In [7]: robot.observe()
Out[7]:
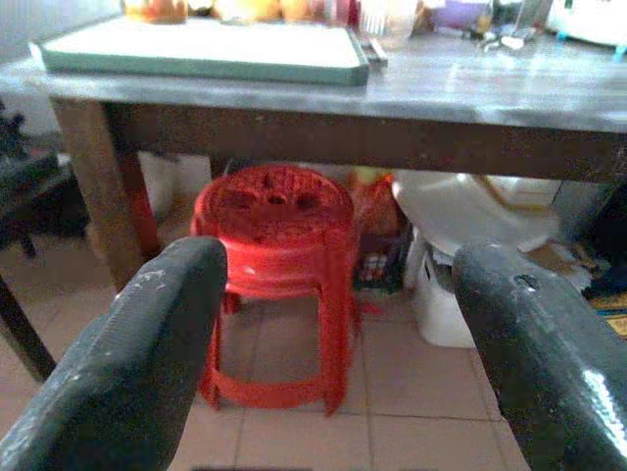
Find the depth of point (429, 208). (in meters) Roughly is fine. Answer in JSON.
{"result_m": 1.01}

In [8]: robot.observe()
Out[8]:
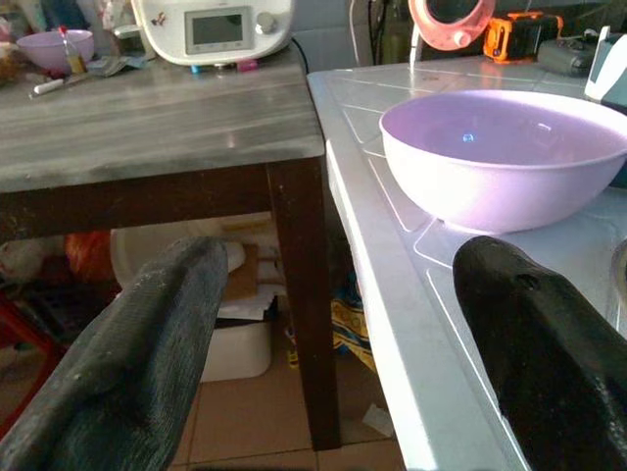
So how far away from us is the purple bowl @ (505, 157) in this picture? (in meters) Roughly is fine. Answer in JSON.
{"result_m": 0.28}

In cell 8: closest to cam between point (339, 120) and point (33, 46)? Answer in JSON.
{"result": "point (339, 120)"}

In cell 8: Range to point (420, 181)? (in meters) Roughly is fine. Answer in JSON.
{"result_m": 0.22}

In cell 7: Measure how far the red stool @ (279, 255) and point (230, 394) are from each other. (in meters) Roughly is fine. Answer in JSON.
{"result_m": 0.37}

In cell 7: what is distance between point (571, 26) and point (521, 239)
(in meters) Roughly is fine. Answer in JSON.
{"result_m": 0.45}

